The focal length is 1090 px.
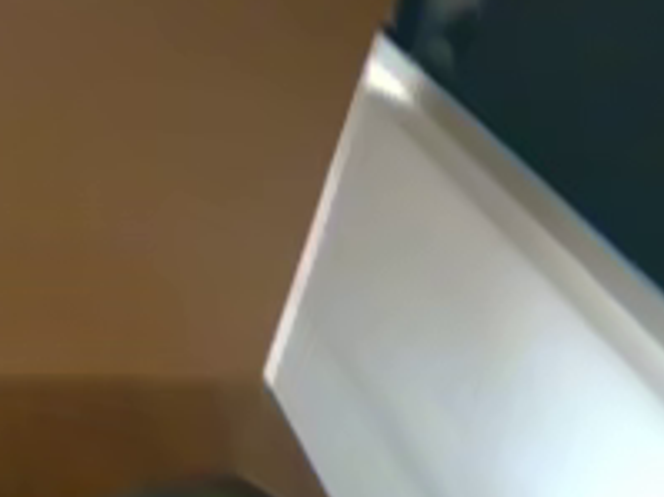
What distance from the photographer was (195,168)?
3.359ft

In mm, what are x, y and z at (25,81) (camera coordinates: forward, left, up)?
(917, 252, 136)

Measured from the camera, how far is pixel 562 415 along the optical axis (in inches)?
30.52

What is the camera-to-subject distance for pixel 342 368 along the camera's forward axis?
107.0 centimetres

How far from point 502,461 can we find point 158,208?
16.18 inches

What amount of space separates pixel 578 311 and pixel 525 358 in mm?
67

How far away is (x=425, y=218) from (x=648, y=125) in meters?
0.350

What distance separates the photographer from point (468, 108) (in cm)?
101.8

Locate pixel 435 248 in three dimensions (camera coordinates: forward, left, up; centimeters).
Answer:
(94.0, -9.0, -0.1)

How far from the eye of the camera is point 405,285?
3.195 feet

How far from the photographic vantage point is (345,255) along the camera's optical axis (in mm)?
1079

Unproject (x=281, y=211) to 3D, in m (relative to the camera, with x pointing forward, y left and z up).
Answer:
(1.090, 0.049, 0.035)

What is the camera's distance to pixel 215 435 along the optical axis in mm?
1108

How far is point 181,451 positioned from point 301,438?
133mm

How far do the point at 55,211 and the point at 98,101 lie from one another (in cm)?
11.5

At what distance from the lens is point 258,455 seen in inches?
43.34

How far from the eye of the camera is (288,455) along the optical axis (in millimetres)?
1116
